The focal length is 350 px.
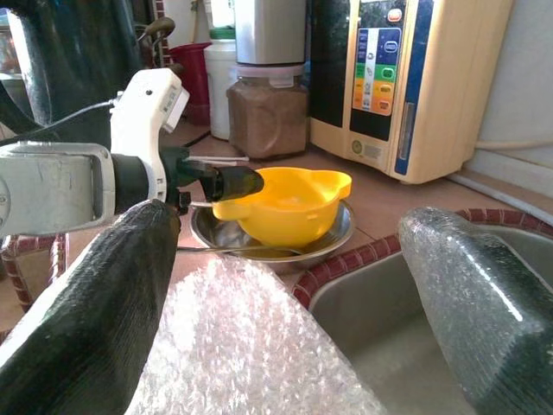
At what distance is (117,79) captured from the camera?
453 mm

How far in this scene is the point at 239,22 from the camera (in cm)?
54.0

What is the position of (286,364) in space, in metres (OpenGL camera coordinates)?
(0.005, -0.092, -0.193)

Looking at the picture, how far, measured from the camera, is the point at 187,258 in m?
0.33

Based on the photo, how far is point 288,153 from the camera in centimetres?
57.5

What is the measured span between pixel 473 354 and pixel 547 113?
49.4cm

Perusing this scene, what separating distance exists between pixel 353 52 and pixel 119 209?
0.37 meters

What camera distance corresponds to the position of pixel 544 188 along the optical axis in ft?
1.48

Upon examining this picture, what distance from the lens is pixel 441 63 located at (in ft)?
1.24

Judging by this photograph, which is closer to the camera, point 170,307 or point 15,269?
point 170,307

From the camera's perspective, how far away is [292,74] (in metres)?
0.53

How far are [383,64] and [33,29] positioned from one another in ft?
1.36

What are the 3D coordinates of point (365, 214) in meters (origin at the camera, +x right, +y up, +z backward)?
(0.106, -0.016, -0.412)

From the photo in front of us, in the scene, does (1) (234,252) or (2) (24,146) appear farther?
(1) (234,252)

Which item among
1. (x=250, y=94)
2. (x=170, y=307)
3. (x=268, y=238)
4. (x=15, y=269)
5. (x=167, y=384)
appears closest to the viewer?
(x=167, y=384)

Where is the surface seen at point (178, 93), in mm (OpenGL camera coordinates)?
(-77, 85, -272)

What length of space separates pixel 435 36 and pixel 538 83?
180 mm

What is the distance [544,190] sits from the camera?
0.45 metres

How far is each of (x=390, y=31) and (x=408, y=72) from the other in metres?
0.05

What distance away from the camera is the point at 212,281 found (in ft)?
0.85

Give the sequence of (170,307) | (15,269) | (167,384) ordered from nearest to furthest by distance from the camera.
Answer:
(167,384), (170,307), (15,269)

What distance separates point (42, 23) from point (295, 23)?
33.3cm

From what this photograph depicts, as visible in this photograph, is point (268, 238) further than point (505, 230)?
No
